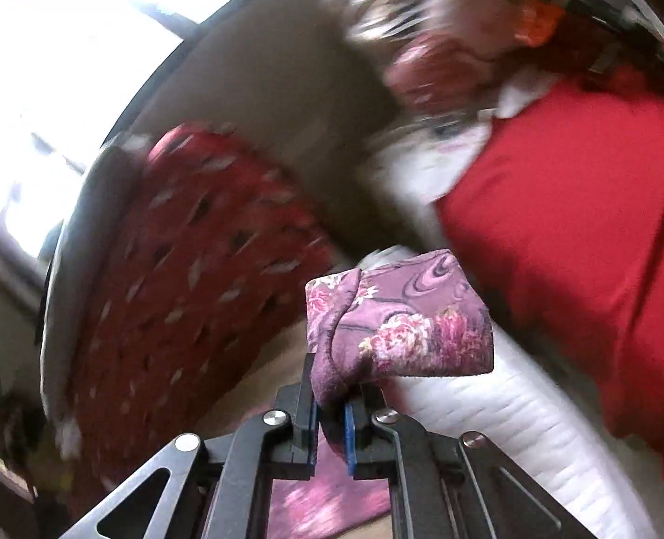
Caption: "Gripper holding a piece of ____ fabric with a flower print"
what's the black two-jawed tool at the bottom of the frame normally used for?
gripping and picking up objects
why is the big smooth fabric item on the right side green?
It isn't green, the big smooth fabric item on the right is red.
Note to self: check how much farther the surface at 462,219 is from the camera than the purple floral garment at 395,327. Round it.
23 centimeters.
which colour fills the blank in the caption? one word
purple
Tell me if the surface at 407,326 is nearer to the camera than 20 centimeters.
Yes.
